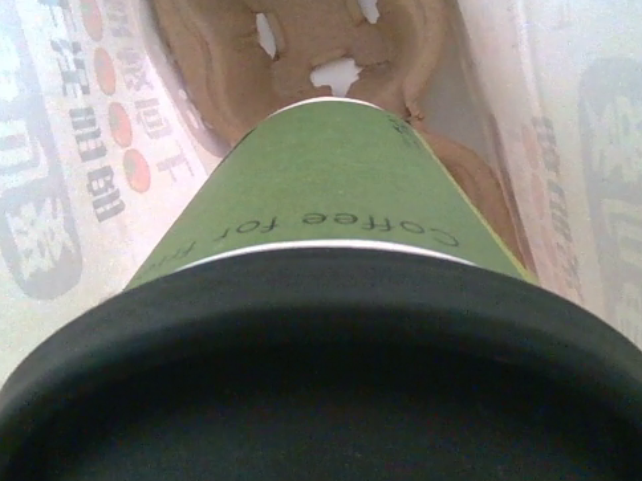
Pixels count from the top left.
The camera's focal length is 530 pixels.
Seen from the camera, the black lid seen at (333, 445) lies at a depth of 2.0 inches.
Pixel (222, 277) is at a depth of 2.3 inches.
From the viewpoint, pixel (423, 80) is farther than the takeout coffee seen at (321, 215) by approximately 6.3 inches.
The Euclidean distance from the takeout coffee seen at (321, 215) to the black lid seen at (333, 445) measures 1.3 inches.
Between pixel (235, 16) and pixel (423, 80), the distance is 3.7 inches.
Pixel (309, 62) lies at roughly 9.9 inches from the camera.
